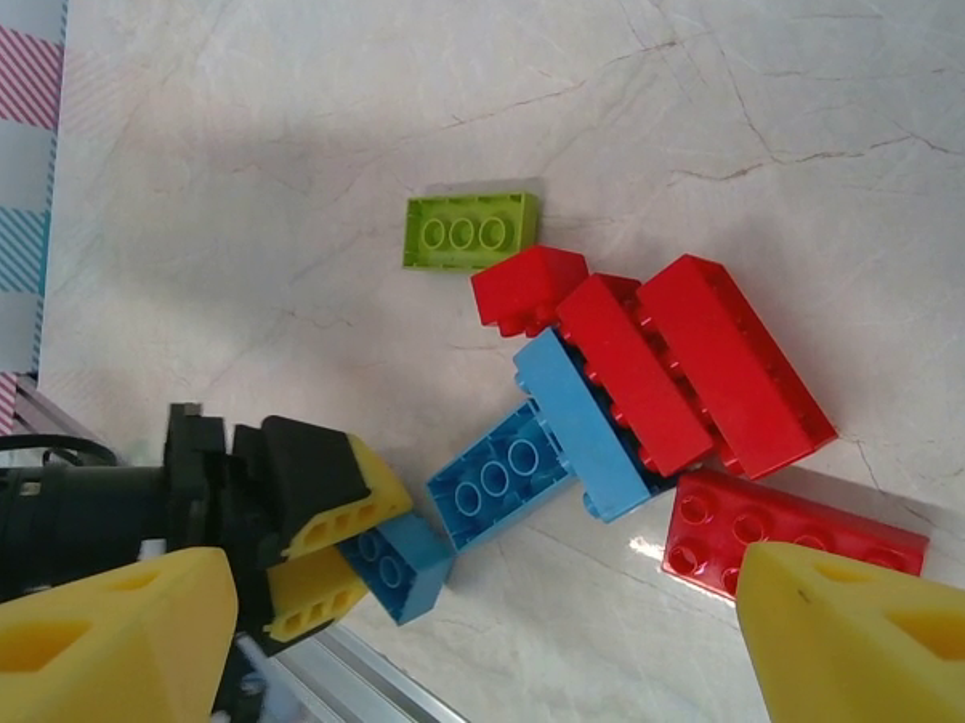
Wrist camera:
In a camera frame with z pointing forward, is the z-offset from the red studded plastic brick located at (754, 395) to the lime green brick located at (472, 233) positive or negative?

Positive

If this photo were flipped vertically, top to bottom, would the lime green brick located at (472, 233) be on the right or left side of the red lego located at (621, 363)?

Left

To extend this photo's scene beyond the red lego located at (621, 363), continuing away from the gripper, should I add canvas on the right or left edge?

Right

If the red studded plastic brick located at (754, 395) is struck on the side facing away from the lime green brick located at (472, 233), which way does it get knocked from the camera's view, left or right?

Left

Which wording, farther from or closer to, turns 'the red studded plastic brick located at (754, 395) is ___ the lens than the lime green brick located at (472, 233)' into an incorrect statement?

Farther from

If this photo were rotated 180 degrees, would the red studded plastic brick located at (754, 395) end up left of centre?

Yes

